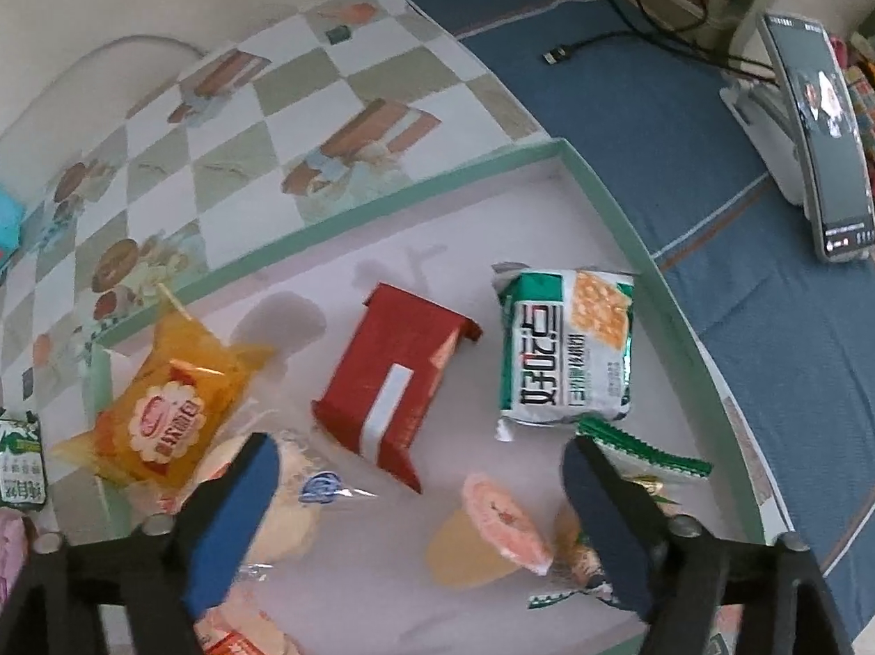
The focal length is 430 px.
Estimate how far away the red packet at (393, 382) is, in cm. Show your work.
Actual size ≈ 6.9 cm
Endpoints: (362, 456), (429, 302)
Size in pixels = √((429 − 362)² + (456 − 302)²) = 168 px
Distance from the camera = focal length × actual size ÷ size in pixels = 430 × 6.9 ÷ 168 = 17.7 cm
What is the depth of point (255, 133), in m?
0.269
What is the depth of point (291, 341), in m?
0.209
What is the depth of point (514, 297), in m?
0.171
